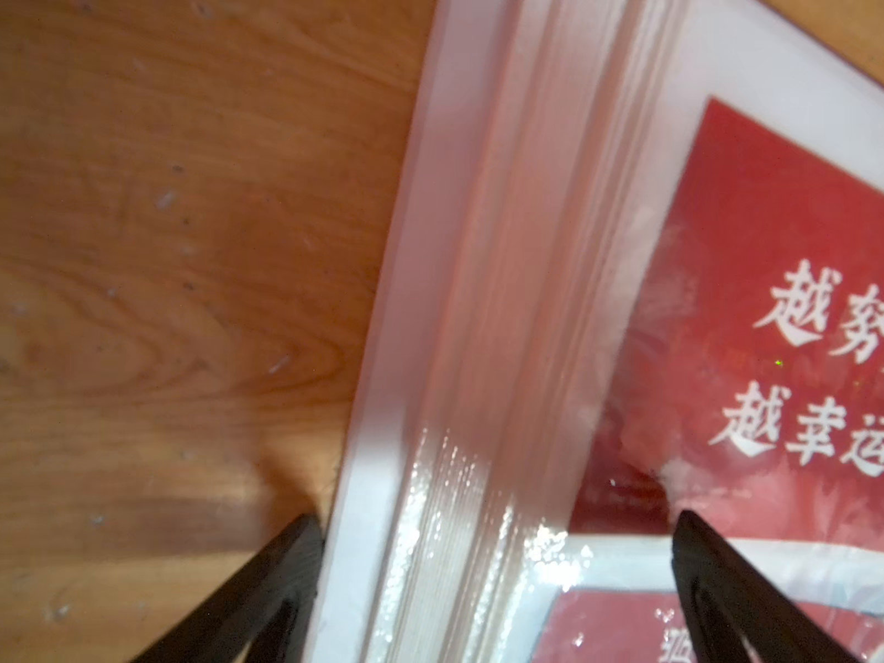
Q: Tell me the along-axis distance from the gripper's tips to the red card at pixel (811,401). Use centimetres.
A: About 2.3 centimetres.
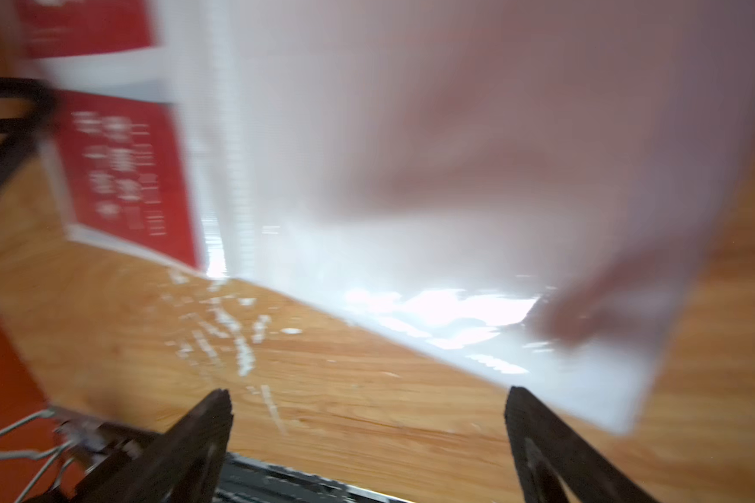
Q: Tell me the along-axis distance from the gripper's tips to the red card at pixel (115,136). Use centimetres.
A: About 13.1 centimetres.
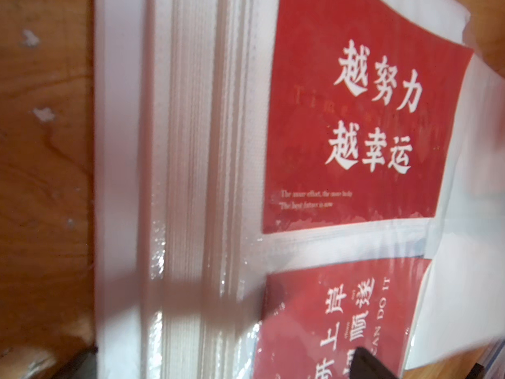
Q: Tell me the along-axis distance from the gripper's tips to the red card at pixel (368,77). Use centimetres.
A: About 6.3 centimetres.
